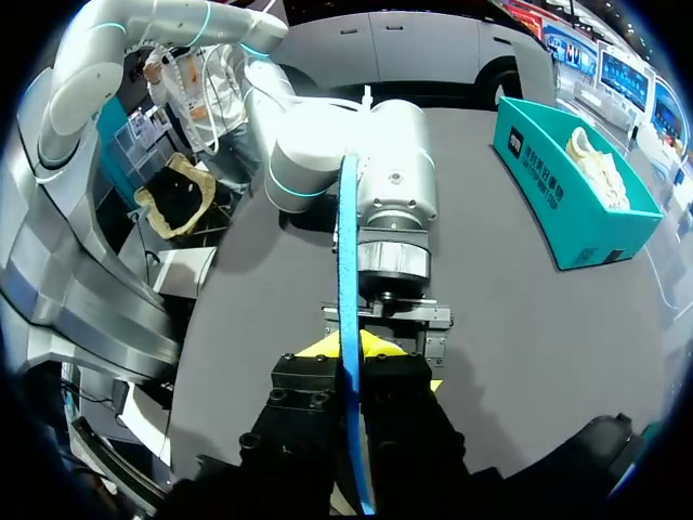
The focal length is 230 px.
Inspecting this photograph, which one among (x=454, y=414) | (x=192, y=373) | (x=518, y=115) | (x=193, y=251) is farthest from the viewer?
(x=193, y=251)

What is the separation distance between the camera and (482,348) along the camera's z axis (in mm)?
228

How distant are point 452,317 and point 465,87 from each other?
2.570 meters

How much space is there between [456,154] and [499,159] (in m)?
0.110

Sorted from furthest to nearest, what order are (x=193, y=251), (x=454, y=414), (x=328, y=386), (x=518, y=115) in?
(x=193, y=251), (x=518, y=115), (x=454, y=414), (x=328, y=386)

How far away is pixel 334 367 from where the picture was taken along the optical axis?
3.26 inches

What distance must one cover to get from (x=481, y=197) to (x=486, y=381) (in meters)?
0.309

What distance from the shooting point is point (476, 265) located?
0.293 metres

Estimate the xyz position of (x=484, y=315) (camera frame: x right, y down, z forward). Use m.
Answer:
(0.171, 0.085, 0.251)

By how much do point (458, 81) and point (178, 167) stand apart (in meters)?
2.741

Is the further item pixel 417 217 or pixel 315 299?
pixel 315 299

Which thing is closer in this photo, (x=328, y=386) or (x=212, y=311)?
(x=328, y=386)

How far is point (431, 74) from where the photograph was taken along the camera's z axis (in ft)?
5.626

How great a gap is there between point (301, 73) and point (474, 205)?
228.8 cm

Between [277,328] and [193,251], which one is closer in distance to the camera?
[277,328]

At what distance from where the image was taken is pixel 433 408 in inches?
2.41

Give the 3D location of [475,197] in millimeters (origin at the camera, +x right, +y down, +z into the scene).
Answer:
(227, -94, 369)

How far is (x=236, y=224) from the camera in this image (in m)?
0.441

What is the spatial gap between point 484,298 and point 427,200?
6.15 inches

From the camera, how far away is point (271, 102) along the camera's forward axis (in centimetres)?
30.4

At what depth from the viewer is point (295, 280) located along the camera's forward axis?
13.18 inches

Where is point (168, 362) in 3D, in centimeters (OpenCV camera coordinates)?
(-52.9, 32.7, 44.5)

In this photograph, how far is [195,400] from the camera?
0.769ft
